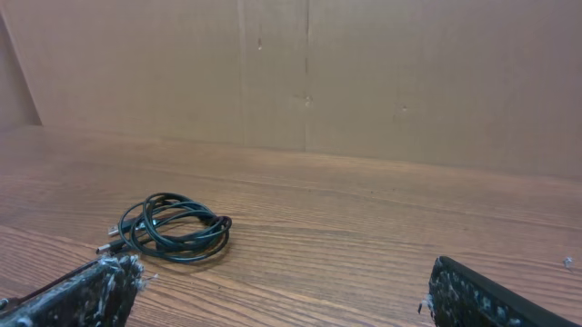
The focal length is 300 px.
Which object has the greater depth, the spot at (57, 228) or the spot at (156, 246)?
spot at (57, 228)
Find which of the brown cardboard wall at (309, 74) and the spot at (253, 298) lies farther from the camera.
brown cardboard wall at (309, 74)
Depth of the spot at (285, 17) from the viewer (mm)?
560
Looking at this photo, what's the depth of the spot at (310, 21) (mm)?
550
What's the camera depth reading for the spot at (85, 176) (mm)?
573
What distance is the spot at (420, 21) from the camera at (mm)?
499
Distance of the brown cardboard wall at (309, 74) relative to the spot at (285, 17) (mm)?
113
